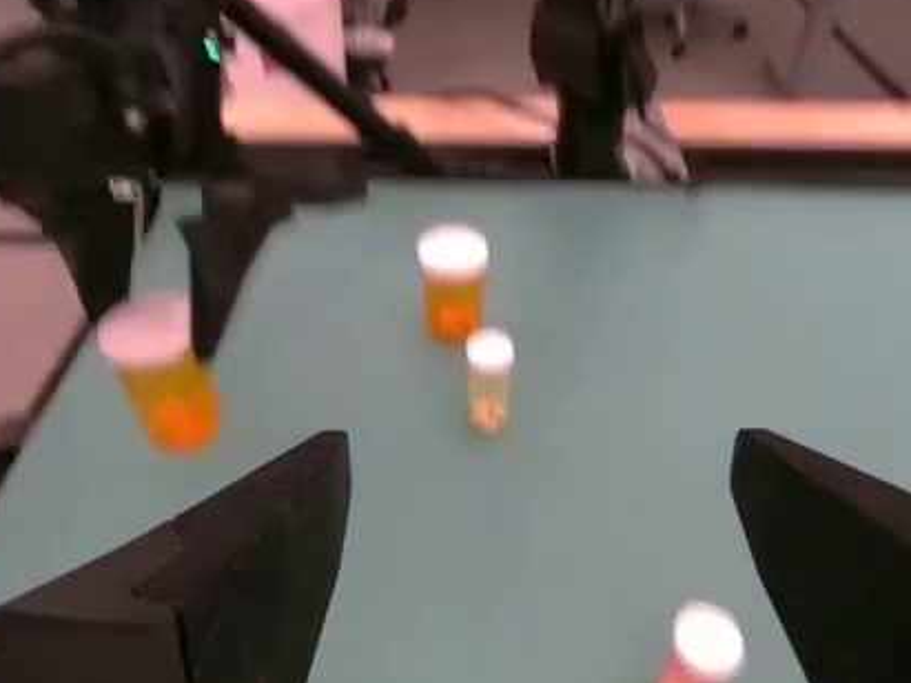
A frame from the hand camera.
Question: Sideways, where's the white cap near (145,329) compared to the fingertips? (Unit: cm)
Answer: 15.4 left

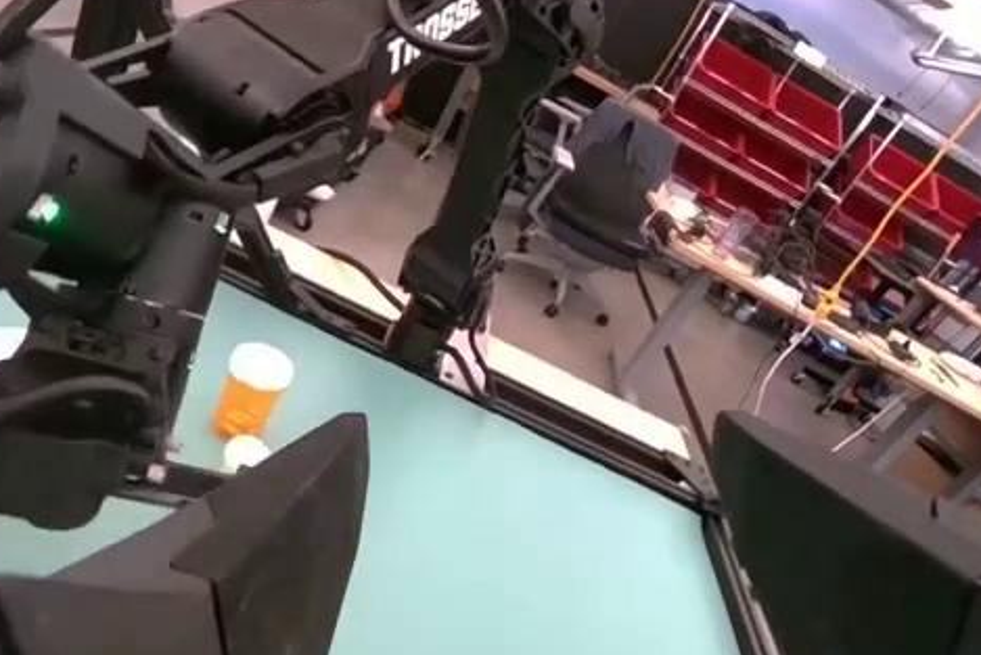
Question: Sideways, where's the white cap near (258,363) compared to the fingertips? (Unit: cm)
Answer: 17.0 left

